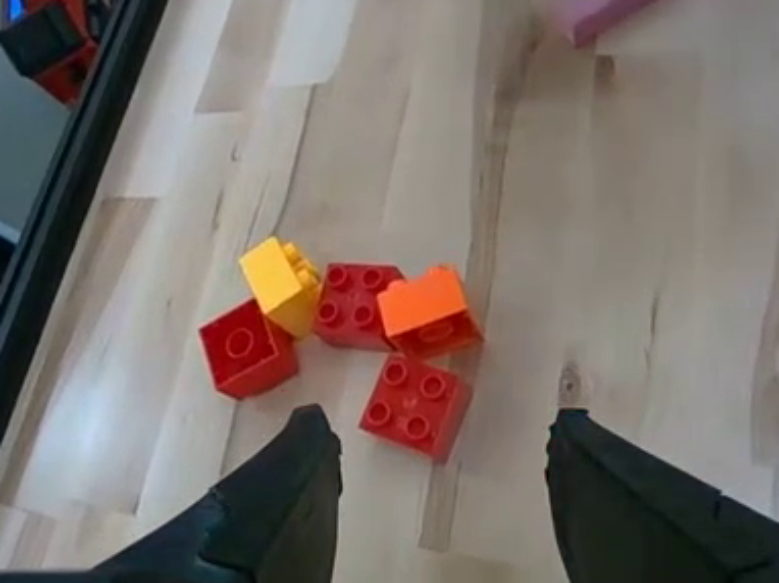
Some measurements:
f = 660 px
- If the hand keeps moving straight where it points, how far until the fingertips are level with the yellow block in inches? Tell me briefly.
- Approx. 6.6 in.
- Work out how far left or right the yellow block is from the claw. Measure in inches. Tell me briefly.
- About 2.1 in left, I think.
